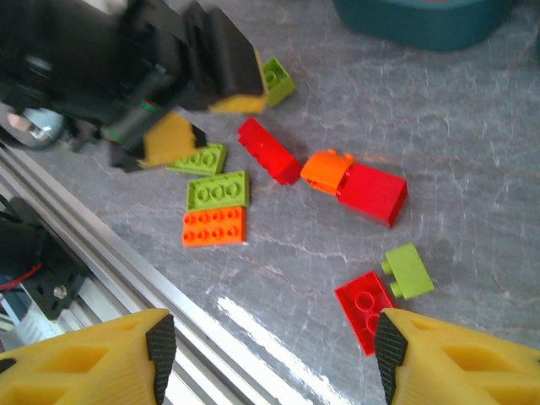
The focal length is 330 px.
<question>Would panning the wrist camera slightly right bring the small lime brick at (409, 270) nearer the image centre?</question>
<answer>yes</answer>
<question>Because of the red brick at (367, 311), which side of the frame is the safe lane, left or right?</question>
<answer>left</answer>
